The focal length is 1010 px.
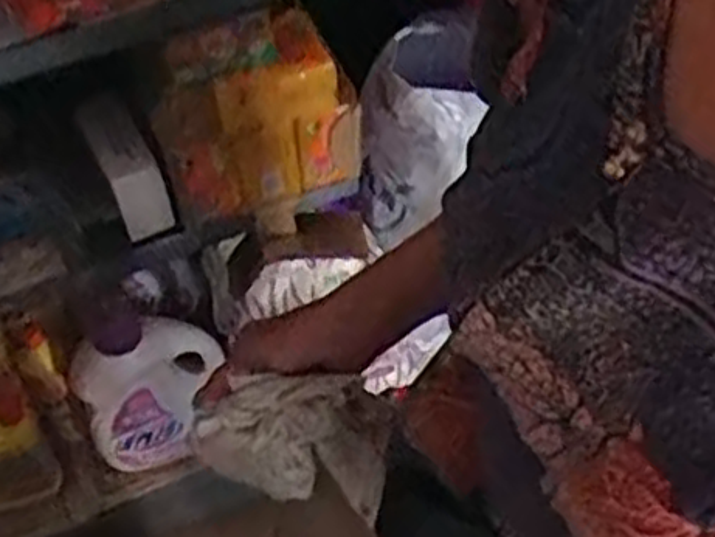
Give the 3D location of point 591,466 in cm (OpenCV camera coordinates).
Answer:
(7.7, 6.5, 33.7)

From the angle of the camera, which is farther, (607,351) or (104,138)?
(104,138)

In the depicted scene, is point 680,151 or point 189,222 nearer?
point 680,151

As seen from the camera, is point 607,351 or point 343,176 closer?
point 607,351

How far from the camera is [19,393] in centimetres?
125.2

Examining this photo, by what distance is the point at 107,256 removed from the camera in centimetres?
116.3

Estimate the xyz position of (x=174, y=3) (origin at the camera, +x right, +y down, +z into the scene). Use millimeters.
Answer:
(-167, -241, 923)

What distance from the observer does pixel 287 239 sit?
118.1 centimetres

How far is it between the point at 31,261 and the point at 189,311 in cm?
47.9

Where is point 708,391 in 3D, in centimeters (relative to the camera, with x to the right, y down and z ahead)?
(9.4, 3.3, 27.3)

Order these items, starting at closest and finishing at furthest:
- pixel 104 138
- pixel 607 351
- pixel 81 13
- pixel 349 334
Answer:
pixel 607 351 → pixel 349 334 → pixel 81 13 → pixel 104 138

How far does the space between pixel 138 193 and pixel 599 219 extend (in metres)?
0.833

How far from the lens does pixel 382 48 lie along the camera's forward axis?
121.5 centimetres

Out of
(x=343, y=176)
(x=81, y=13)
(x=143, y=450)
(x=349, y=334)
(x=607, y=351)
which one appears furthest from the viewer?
(x=143, y=450)

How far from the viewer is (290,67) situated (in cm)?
104.1

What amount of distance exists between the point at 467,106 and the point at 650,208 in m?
0.909

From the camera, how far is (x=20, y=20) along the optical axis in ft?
2.961

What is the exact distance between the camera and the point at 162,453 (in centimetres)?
136.3

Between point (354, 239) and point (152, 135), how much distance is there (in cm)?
31.1

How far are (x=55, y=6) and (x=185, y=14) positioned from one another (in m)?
0.117

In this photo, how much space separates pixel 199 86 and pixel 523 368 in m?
0.702

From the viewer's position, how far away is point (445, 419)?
49.4 centimetres

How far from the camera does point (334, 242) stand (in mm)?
1210
